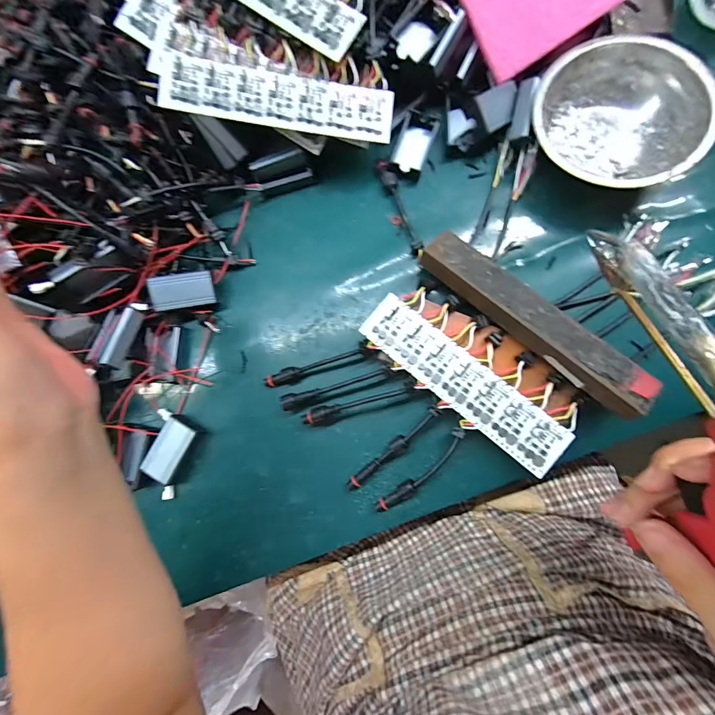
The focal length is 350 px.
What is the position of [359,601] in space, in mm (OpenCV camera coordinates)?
(2, 212, 308)

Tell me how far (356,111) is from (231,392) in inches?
10.06

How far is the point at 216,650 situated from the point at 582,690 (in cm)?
59.1

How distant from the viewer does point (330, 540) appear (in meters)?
0.28

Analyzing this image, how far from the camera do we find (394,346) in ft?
0.93

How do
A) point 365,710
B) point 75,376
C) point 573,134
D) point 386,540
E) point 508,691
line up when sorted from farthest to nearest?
point 386,540 → point 573,134 → point 365,710 → point 508,691 → point 75,376

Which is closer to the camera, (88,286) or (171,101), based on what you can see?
(171,101)

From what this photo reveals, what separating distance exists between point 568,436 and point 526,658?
144 mm

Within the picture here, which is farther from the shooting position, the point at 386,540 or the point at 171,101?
the point at 386,540

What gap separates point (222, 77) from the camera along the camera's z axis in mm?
272

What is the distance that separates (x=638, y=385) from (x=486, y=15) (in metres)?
0.31

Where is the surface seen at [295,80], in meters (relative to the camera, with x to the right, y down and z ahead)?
(-0.048, -0.216, 0.277)

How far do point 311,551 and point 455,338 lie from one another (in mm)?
207

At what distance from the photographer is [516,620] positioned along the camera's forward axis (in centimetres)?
25.2

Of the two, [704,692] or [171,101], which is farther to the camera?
[171,101]

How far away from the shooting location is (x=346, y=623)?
299mm

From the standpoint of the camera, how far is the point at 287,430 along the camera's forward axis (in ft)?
1.00

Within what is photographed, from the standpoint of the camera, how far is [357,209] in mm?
324

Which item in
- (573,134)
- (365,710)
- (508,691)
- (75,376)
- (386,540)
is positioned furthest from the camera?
(386,540)

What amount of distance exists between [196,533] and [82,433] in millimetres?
172

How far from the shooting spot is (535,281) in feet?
0.97

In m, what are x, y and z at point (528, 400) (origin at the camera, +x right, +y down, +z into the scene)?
(0.129, 0.033, 0.268)

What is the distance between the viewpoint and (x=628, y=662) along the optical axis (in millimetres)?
197
